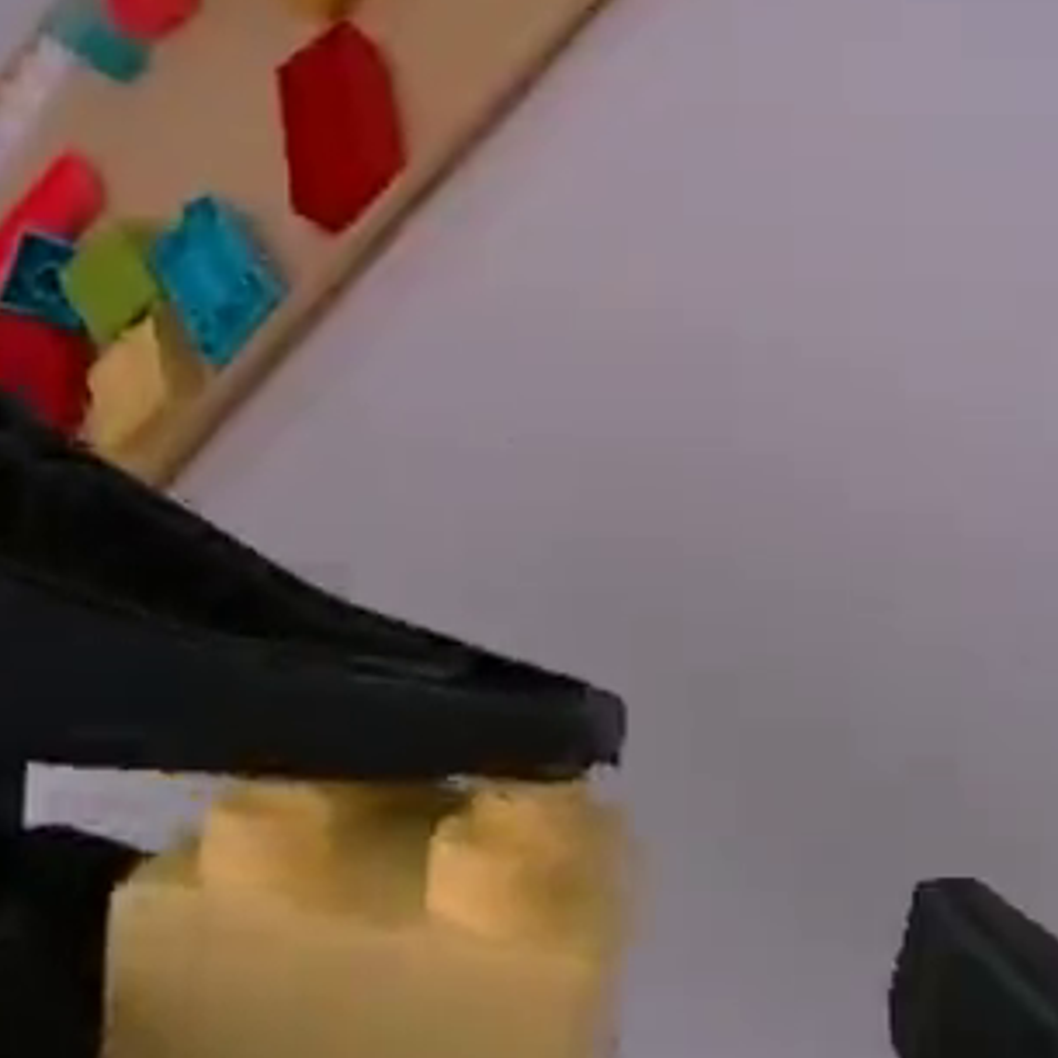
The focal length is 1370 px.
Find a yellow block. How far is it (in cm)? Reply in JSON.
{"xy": [352, 1052], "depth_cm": 8.7}
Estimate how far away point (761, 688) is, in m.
0.307
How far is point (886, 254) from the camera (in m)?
0.326
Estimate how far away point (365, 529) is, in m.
0.398
